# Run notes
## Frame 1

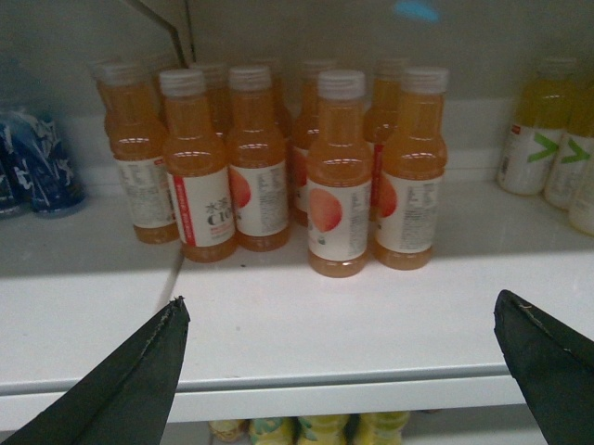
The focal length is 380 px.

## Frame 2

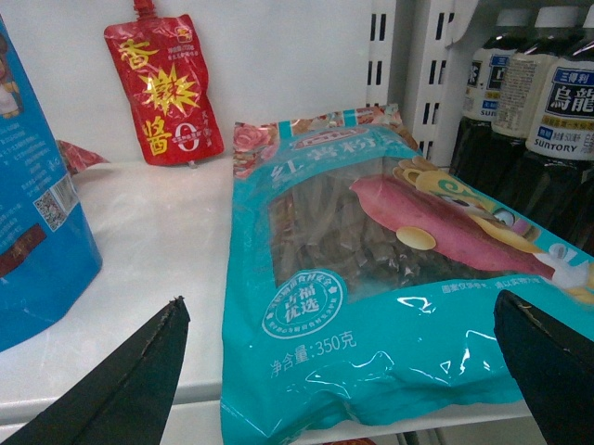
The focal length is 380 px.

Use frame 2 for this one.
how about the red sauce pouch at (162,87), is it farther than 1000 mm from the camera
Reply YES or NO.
NO.
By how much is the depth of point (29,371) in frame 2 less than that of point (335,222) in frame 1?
167 mm.
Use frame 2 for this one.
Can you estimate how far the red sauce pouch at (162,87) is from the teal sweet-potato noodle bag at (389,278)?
344 mm.
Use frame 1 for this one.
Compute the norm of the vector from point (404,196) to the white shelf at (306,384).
189 mm.
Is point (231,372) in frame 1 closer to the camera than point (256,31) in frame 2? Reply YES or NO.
YES.
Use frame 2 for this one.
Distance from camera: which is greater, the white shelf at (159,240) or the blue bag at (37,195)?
The white shelf.
